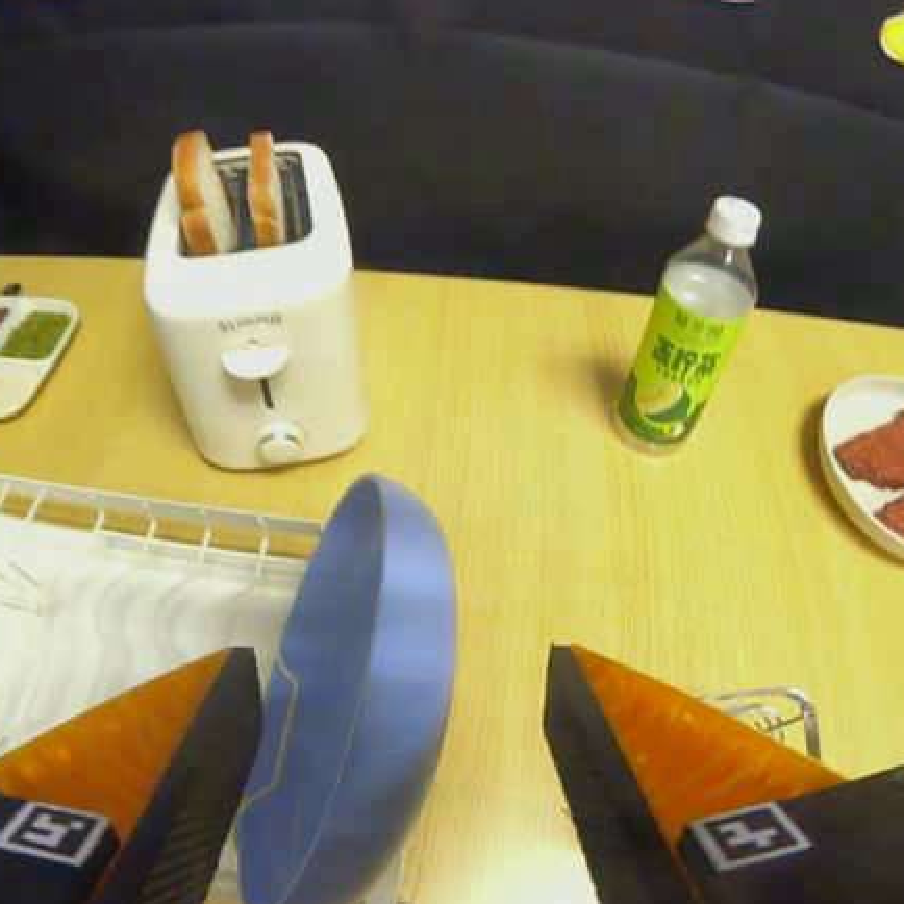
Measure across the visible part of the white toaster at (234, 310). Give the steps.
Real size ≈ 10.9 cm
Endpoints: (155, 323), (353, 292)
Apparent size = sqrt((353 - 155)^2 + (323 - 292)^2) = 200 px
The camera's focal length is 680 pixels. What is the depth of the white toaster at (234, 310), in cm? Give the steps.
Distance from the camera = focal length * real size / apparent size = 680 * 10.9 / 200 = 37.1 cm
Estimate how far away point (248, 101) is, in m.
0.55
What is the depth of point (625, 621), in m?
0.37
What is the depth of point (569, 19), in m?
0.49
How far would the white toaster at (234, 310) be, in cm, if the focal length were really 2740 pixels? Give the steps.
Distance from the camera = focal length * real size / apparent size = 2740 * 10.9 / 200 = 149.3 cm
